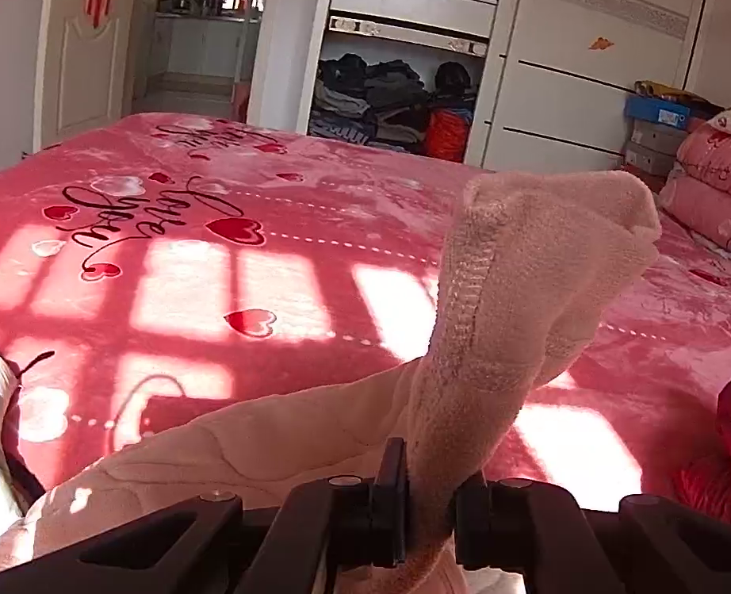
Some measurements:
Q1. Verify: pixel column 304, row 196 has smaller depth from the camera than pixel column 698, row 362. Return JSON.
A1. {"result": false}

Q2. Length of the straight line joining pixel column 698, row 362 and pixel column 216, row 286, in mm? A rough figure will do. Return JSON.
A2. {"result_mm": 538}

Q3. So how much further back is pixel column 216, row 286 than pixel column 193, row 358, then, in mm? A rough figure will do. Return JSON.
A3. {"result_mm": 117}

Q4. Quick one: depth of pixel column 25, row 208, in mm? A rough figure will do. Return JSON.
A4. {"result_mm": 651}

